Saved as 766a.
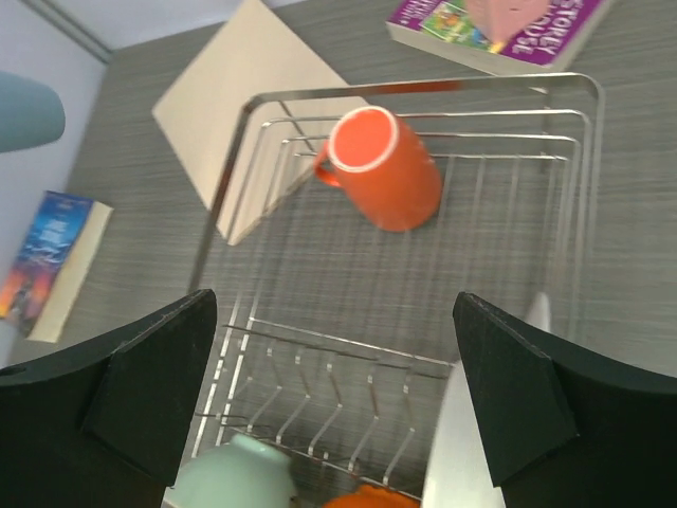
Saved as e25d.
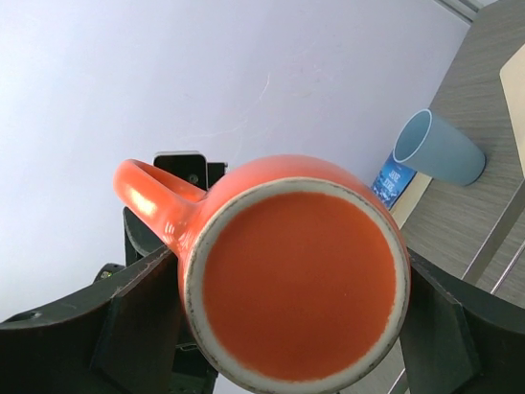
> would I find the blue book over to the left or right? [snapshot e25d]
right
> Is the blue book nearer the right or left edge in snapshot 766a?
left
